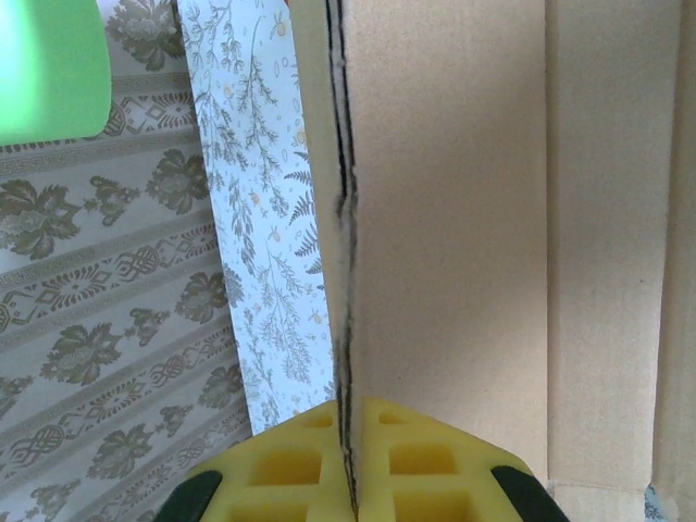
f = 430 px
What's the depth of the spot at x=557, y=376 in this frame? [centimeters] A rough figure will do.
13 centimeters.

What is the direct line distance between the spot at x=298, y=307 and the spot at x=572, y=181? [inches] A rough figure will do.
13 inches.

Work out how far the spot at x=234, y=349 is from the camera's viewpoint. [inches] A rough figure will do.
22 inches.

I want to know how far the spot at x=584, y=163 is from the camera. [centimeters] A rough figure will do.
11 centimeters.

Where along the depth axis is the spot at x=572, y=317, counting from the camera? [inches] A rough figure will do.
5 inches.

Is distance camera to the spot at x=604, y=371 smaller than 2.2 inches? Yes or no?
No.

